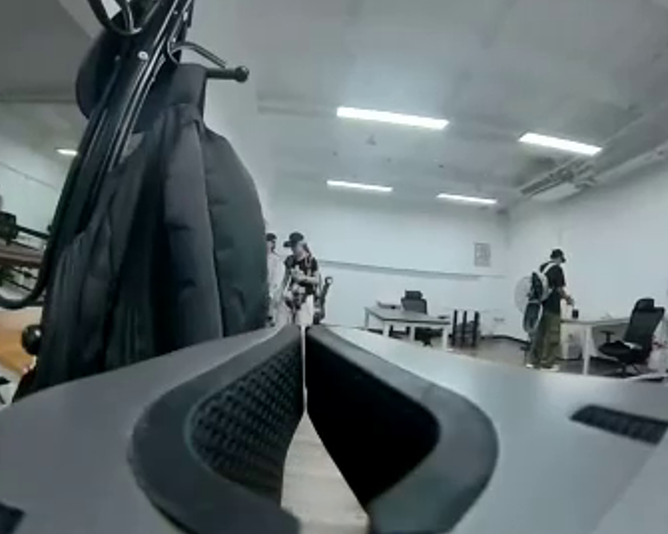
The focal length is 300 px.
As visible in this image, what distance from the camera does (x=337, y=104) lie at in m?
3.461

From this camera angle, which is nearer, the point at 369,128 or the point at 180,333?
the point at 180,333

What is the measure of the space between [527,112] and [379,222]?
295.1 cm

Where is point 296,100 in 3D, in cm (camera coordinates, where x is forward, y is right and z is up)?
(340.2, -47.0, 211.3)

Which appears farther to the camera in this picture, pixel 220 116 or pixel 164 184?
pixel 220 116

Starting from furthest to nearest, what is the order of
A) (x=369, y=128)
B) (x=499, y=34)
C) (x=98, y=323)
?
(x=369, y=128), (x=499, y=34), (x=98, y=323)

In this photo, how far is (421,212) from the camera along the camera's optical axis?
5.393m

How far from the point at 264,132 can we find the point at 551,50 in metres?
3.765

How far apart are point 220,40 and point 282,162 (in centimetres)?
294.7

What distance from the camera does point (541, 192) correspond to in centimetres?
470.7

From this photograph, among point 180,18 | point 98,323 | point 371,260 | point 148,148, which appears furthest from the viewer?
point 371,260

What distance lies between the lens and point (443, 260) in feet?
17.815

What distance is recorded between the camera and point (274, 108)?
3.547m

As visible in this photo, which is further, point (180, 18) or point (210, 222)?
point (180, 18)

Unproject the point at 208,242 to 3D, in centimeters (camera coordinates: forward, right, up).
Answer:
(20.0, -8.7, 1.5)

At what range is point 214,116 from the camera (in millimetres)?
2322

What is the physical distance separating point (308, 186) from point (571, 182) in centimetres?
449.9

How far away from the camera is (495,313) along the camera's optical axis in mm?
5594

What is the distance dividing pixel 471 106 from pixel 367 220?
102.89 inches

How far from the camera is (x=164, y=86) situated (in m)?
0.262

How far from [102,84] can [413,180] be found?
525.0cm

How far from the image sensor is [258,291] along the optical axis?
0.870ft

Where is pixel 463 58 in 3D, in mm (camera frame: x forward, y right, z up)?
(2551, 1451, 2104)
